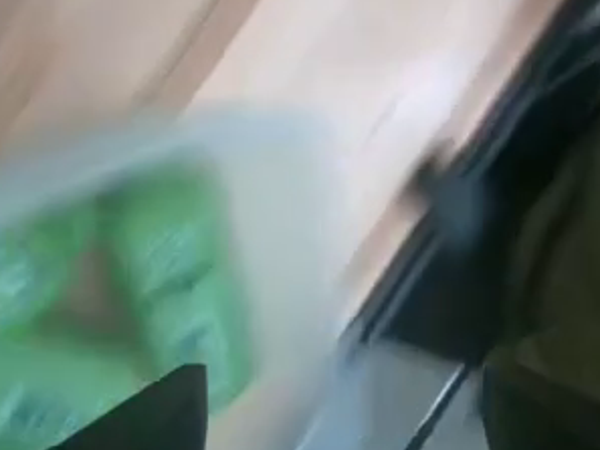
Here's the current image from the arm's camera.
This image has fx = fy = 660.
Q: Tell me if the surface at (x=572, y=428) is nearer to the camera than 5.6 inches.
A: yes
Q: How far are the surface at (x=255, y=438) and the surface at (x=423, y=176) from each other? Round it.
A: 5 inches or so.
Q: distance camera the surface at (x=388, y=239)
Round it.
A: Its depth is about 12 inches.
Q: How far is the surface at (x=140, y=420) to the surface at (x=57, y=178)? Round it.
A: Somewhere around 5 inches.
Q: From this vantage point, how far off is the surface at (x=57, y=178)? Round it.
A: Maybe 8 inches.
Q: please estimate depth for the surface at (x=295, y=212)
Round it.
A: The surface at (x=295, y=212) sits about 10 inches away.
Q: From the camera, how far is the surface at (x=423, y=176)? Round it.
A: 12 inches or so.
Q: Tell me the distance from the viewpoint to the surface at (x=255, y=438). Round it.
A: Somewhere near 11 inches.
